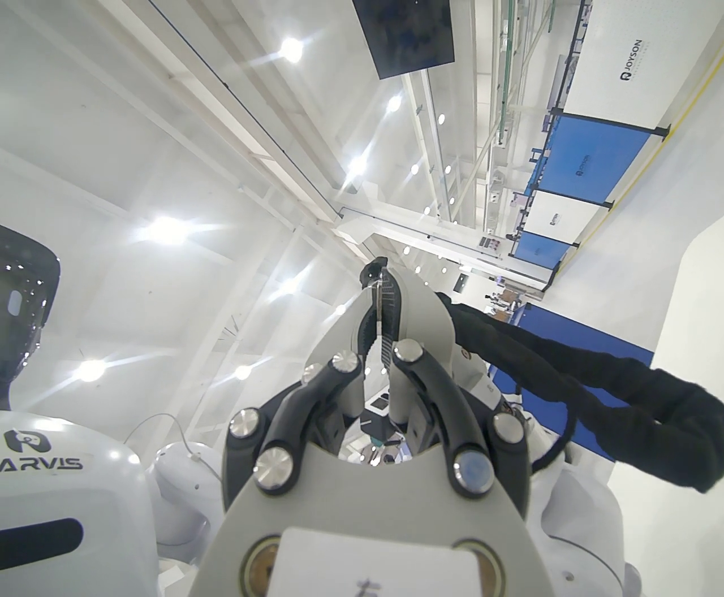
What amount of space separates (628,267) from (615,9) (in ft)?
6.867

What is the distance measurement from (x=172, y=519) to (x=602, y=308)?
338.4cm

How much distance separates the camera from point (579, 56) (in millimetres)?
2229

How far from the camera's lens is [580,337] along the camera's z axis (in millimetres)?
992

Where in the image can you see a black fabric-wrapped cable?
[565,363]

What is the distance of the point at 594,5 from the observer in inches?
72.65

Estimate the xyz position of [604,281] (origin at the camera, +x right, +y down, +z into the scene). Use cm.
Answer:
(247.3, -6.8, 281.6)

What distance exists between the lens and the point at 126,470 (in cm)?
25.4

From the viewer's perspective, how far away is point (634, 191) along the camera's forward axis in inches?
114.44

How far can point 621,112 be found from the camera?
244.5 centimetres

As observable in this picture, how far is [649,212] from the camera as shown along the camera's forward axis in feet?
7.759

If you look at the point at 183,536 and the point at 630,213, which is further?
the point at 630,213

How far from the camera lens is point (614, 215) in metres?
3.363

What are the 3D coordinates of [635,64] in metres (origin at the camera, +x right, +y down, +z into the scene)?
(2.211, -1.877, 2.037)

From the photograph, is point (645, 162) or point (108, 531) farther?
point (645, 162)

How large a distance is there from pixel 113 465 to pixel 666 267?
2.757 meters

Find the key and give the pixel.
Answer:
(378, 294)
